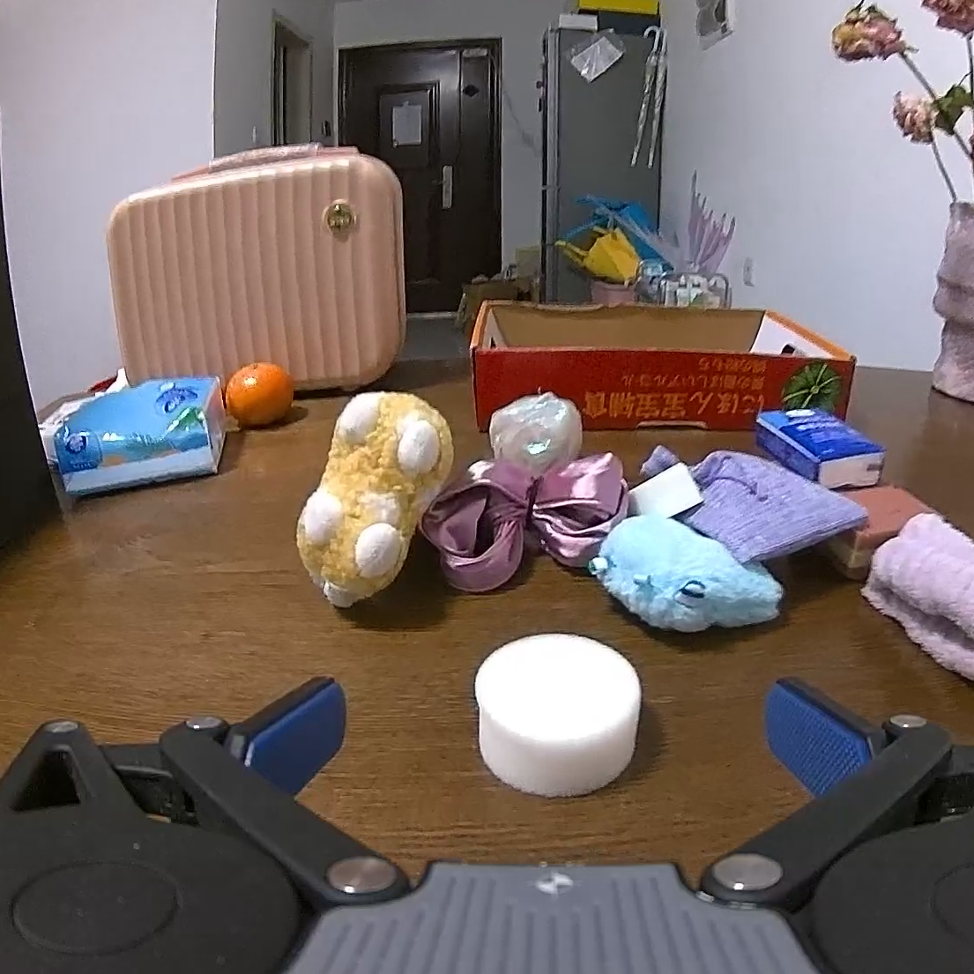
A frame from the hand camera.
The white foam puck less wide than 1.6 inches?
Nope
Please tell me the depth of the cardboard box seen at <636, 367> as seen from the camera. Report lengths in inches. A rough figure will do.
20 inches
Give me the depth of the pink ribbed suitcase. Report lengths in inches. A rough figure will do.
21 inches
